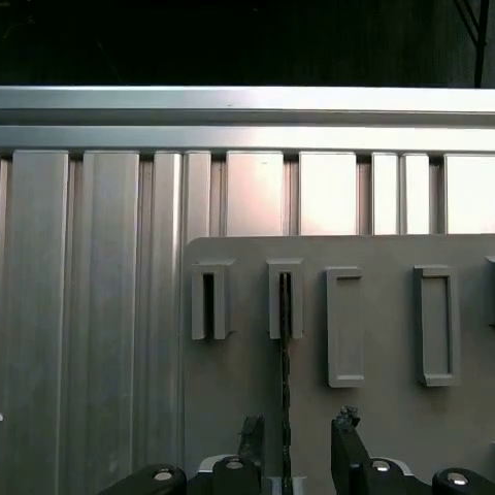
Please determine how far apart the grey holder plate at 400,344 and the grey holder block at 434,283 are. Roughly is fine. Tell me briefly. ~36 mm
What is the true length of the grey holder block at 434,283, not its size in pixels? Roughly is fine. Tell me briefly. That's around 59 mm.
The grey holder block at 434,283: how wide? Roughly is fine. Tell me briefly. About 20 mm.
